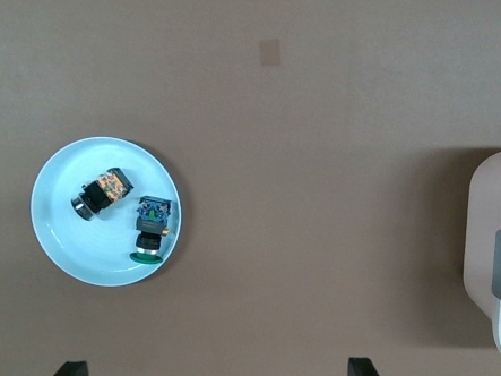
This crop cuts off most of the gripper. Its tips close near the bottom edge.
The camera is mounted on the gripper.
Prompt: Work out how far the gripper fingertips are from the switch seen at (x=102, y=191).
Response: 39.6 cm

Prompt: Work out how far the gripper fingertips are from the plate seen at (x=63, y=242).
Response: 44.8 cm

